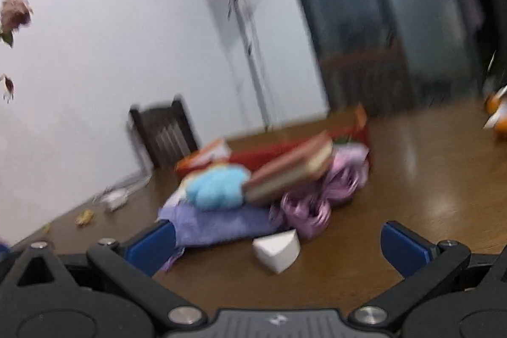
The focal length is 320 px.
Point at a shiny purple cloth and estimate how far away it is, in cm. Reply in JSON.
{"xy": [308, 212], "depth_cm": 33.5}
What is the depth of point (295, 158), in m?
0.329
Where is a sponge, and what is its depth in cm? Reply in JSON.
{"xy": [291, 169], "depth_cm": 32.7}
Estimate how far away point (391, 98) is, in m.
1.471
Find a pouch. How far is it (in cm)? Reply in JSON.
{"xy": [219, 222], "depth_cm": 35.5}
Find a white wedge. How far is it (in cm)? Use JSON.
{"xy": [277, 252], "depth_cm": 27.3}
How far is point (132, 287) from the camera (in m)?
0.063
